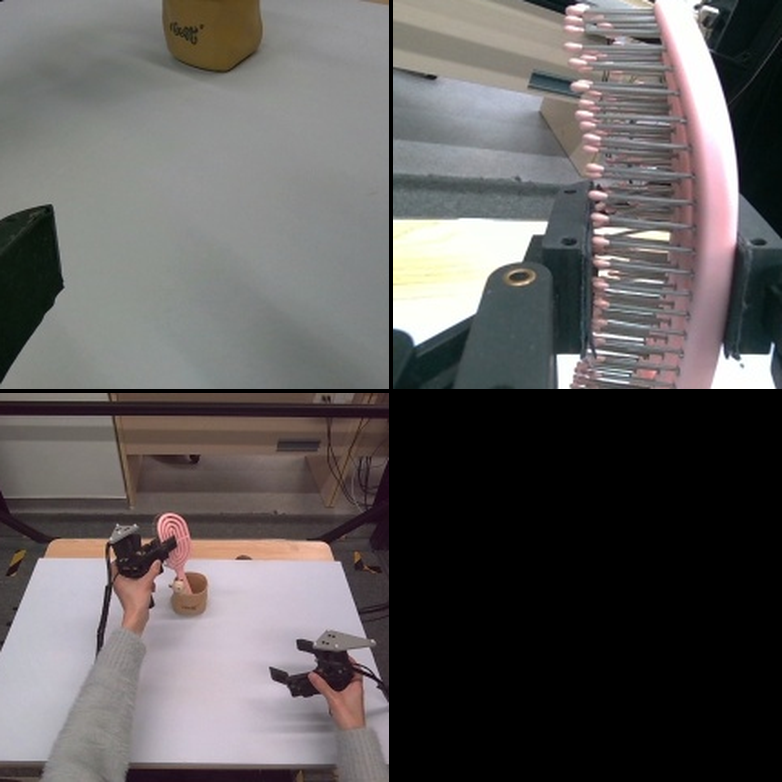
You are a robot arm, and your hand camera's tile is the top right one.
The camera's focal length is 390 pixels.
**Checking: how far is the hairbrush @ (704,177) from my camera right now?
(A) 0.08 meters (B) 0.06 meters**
A

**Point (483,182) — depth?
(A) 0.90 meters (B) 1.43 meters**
B

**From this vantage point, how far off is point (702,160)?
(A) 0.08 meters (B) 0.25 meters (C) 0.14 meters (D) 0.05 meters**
A

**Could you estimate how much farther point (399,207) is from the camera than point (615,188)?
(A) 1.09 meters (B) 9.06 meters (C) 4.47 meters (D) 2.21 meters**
A

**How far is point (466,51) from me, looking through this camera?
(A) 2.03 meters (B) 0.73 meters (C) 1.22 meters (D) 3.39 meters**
C

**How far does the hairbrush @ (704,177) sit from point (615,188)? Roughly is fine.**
0.02 meters.

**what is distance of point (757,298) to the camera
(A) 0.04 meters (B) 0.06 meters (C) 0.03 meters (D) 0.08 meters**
D

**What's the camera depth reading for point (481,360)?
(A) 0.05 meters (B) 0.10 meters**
A

